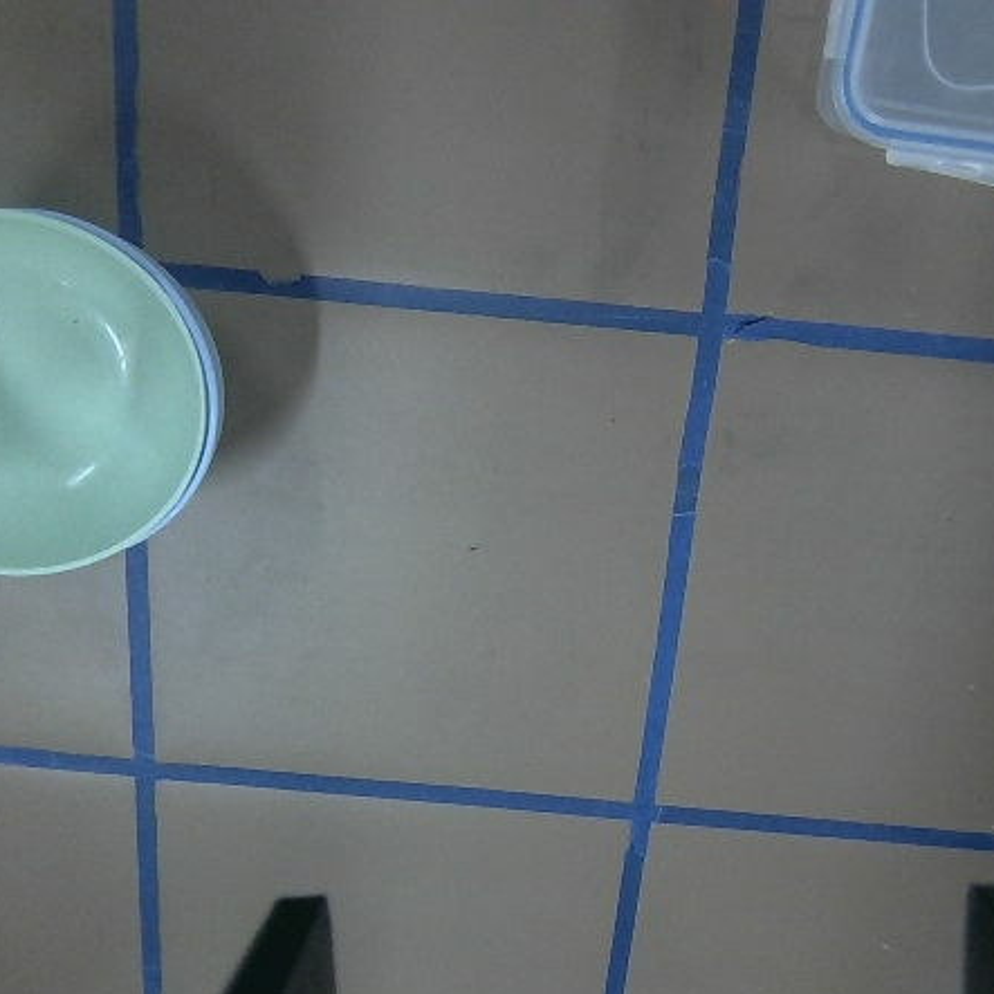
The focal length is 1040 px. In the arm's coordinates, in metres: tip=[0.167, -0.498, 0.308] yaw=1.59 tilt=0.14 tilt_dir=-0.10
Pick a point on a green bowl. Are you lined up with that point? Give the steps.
Green bowl: at (25, 387)
Where the gripper would land: (603, 493)
Gap right in the picture: about -0.240 m
Gap up in the picture: about 0.057 m
Picture right, in the arm's axes = (cos(yaw), sin(yaw)) = (cos(1.59), sin(1.59)) = (-0.019, 1.000)
Picture up, in the arm's axes = (-sin(yaw), cos(yaw)) = (-1.000, -0.019)
Move = gap right * picture right + gap up * picture up = -0.240 * (-0.019, 1.000) + 0.057 * (-1.000, -0.019) = (-0.052, -0.241) m
Target = tip + move = (0.167, -0.498) + (-0.052, -0.241) = (0.115, -0.739) m
Distance to move = sqrt((-0.052)^2 + (-0.241)^2) = 0.247 m
Lined up (within 0.02 m)? 0.247 >= 0.02, so no
